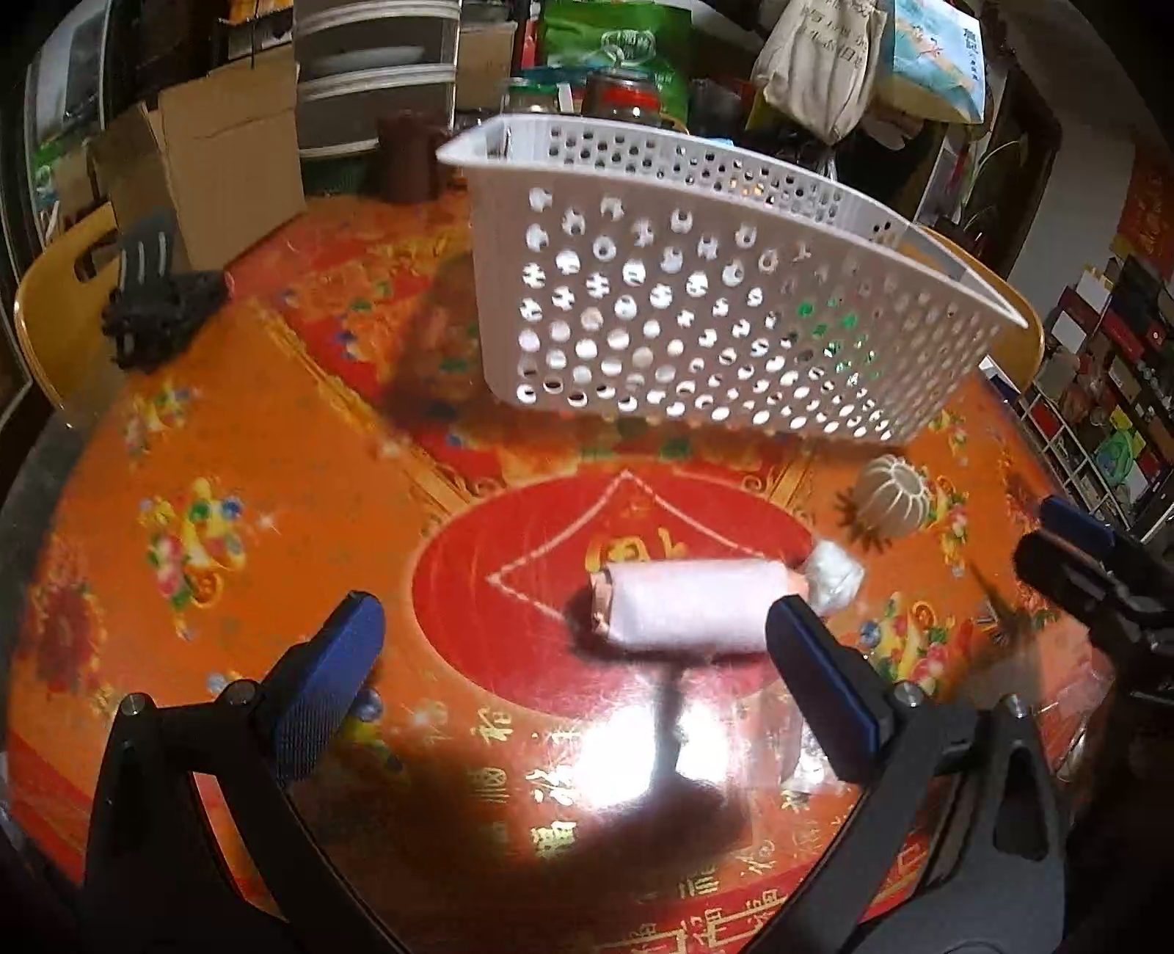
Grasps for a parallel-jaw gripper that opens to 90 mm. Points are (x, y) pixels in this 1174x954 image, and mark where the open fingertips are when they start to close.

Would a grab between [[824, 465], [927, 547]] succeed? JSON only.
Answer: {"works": true}

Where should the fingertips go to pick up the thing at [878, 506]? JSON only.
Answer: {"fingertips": [[837, 472], [914, 558]]}

